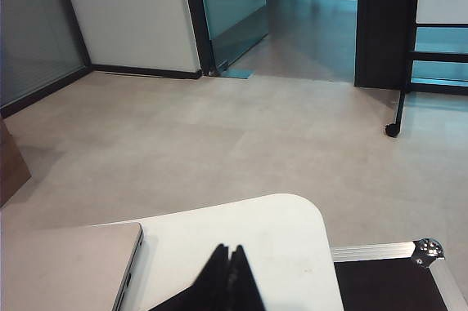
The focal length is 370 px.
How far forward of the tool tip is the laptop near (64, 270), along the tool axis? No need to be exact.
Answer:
16 centimetres.
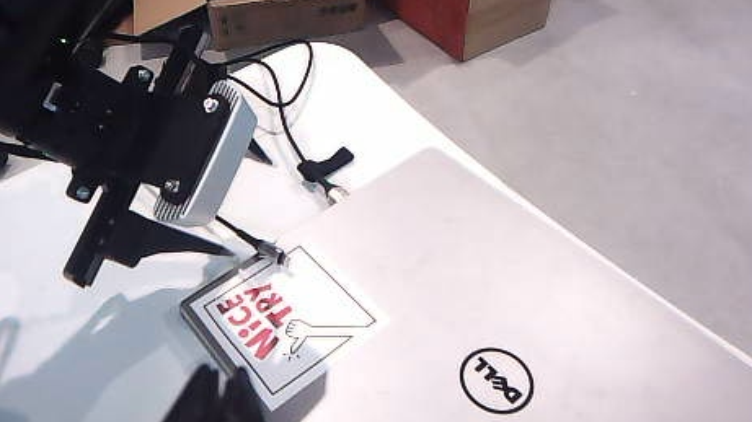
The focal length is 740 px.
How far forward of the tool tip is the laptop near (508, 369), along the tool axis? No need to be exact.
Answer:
22 centimetres.
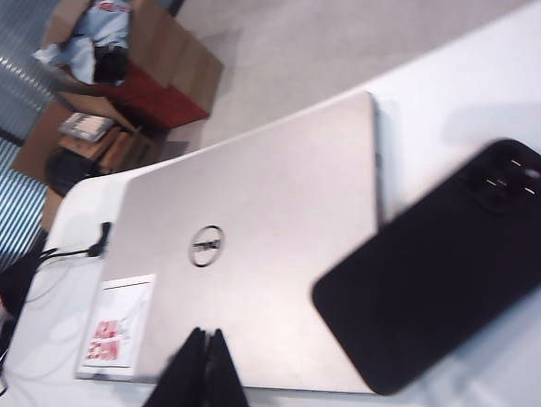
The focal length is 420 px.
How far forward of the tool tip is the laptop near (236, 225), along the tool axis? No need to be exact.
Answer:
24 centimetres.
